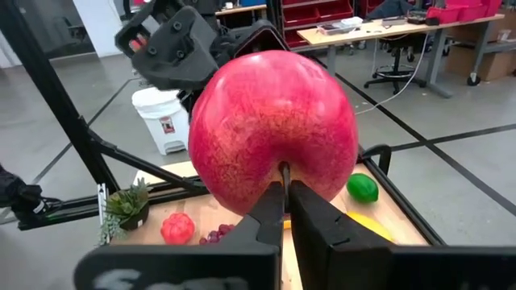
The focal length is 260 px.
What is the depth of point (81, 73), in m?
5.101
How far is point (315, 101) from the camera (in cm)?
11.0
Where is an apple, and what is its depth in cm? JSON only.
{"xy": [272, 115], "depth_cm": 10.6}
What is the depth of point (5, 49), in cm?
479.7
